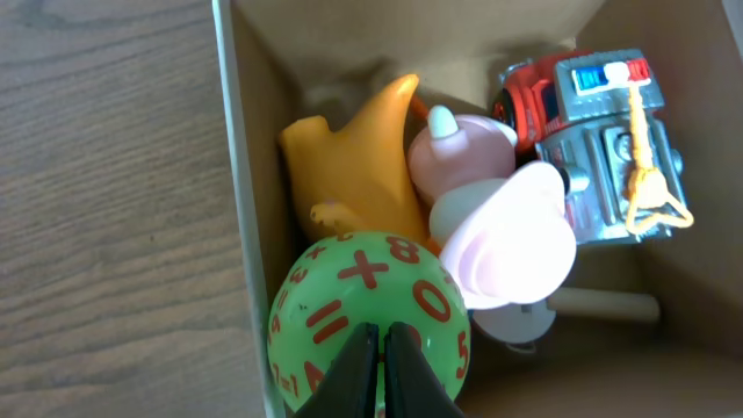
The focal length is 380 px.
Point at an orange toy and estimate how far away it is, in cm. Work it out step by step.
Position in the image: (352, 187)
Edge pixels: (288, 166), (404, 159)
Size in pixels = √((404 - 288)² + (166 - 159)²) = 116 px
Actual size ≈ 5.3 cm
Depth = focal length · actual size / size in pixels = 380 · 5.3 / 116 = 17.4 cm
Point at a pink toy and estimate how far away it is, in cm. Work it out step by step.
Position in the image: (460, 155)
Edge pixels: (408, 163), (510, 127)
Size in pixels = √((510 - 408)² + (163 - 127)²) = 108 px
Actual size ≈ 5.3 cm
Depth = focal length · actual size / size in pixels = 380 · 5.3 / 108 = 18.6 cm
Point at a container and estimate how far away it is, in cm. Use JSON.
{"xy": [305, 50], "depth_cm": 19.4}
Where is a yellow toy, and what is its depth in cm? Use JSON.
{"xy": [651, 195], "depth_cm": 14.6}
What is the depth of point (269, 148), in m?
0.159
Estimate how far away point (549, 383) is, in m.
0.179
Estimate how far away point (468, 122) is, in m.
0.178
